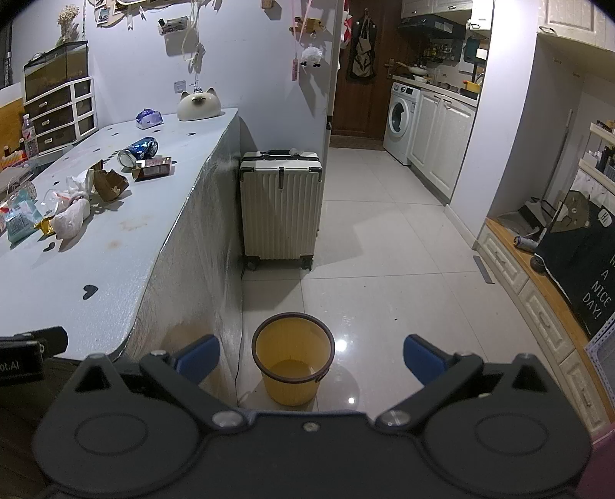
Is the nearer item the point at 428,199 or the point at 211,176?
the point at 211,176

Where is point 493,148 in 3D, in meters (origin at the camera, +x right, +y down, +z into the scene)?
(1.105, -0.728, 1.403)

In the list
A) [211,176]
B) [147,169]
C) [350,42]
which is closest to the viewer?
[147,169]

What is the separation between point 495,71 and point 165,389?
204.6 centimetres

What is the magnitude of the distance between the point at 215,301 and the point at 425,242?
4.715ft

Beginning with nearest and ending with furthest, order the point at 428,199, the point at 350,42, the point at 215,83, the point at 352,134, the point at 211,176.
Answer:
the point at 211,176, the point at 215,83, the point at 428,199, the point at 350,42, the point at 352,134

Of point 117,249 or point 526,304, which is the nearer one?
point 117,249

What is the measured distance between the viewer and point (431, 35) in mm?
2197

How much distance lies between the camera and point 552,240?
1123 mm

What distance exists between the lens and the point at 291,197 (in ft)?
3.903

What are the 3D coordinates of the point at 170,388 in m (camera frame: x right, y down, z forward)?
(-0.038, 0.032, 0.064)

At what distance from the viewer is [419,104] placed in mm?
2216

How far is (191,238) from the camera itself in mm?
485

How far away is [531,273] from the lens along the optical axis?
47.35 inches

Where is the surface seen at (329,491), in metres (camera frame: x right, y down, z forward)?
(0.003, 0.037, 0.036)

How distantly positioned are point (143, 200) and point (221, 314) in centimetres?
40.5

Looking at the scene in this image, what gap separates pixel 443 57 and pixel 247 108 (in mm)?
2568

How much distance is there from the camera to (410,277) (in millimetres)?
1469

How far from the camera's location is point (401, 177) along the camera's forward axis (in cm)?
249.1

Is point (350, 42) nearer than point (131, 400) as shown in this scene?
No

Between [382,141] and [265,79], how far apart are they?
254.8 centimetres

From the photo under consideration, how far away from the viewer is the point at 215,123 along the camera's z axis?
873 millimetres

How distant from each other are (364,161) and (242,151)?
70.13 inches
